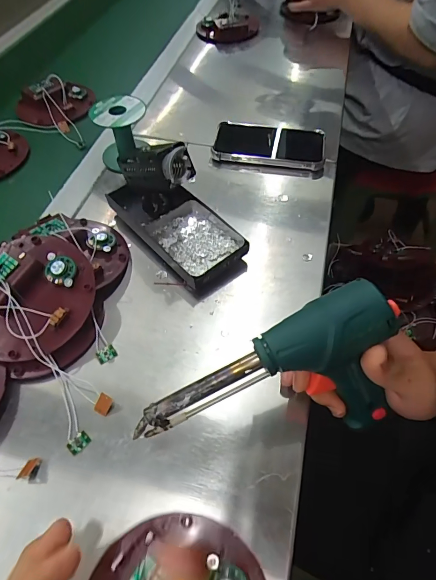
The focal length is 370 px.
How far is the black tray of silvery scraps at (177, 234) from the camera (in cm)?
40.7
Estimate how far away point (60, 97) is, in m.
0.56
